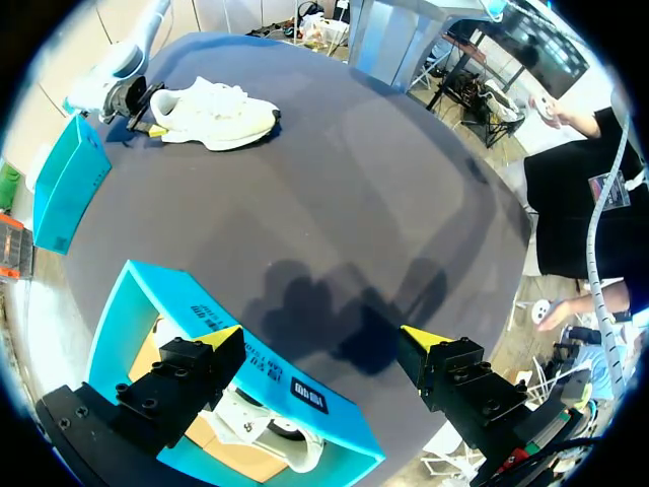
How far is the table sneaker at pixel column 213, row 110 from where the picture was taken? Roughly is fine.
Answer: 29 centimeters
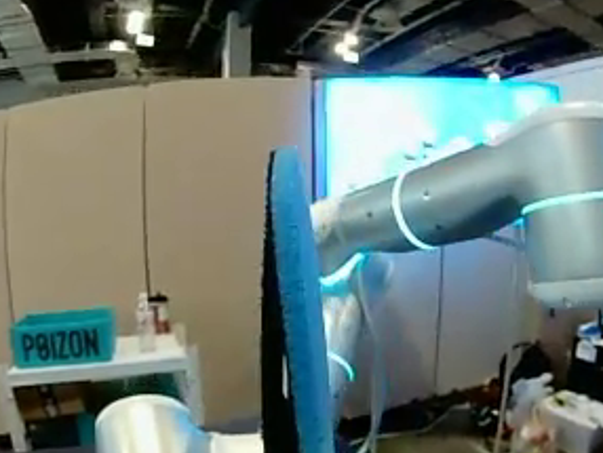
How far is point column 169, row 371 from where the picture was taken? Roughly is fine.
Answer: 167 centimeters
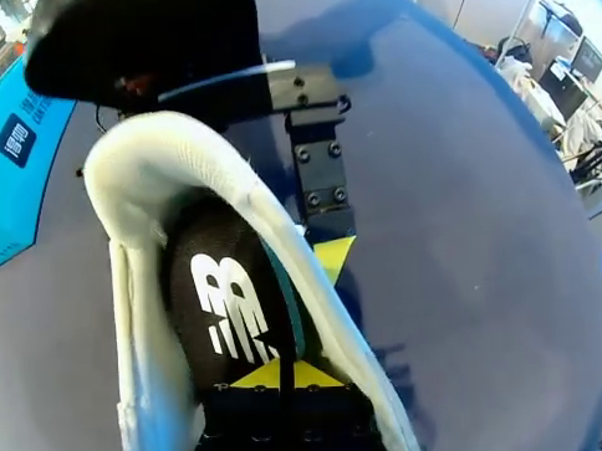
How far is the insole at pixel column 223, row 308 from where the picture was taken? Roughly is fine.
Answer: 10 centimeters
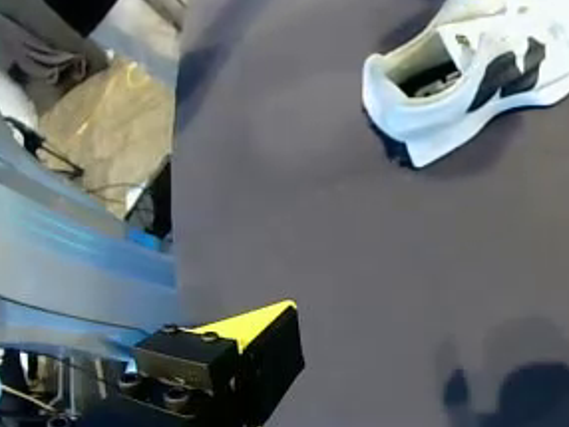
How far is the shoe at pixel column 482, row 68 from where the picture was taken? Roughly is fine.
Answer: 31 centimeters
